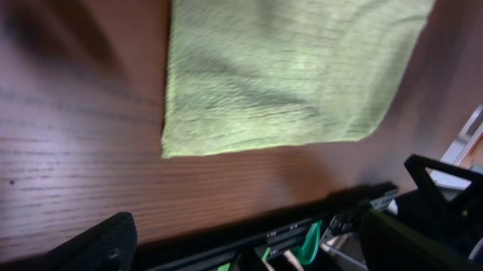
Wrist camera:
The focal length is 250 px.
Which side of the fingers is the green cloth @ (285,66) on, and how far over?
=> Right by 35 millimetres.
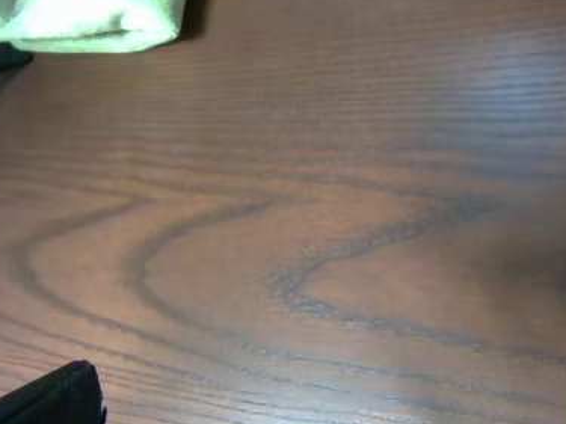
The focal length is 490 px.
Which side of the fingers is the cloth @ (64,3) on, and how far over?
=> Left by 162 millimetres.
